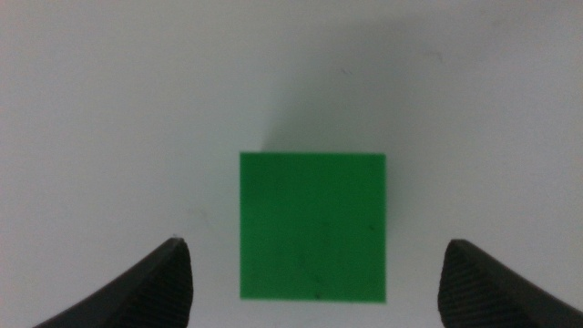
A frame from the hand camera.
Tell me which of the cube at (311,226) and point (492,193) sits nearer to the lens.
The cube at (311,226).
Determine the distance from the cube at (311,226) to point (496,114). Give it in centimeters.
10.3 cm.
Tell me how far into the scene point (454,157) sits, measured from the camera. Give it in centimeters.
17.9 cm.
